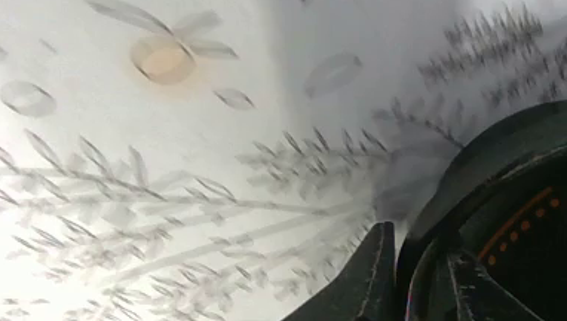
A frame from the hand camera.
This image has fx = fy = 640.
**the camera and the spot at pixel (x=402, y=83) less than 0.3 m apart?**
yes

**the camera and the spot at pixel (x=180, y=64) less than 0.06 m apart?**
no

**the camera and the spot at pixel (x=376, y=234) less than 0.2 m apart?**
yes

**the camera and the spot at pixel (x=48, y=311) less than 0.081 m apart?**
no

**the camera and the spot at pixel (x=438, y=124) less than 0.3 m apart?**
yes

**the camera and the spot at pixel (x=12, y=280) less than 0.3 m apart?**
yes

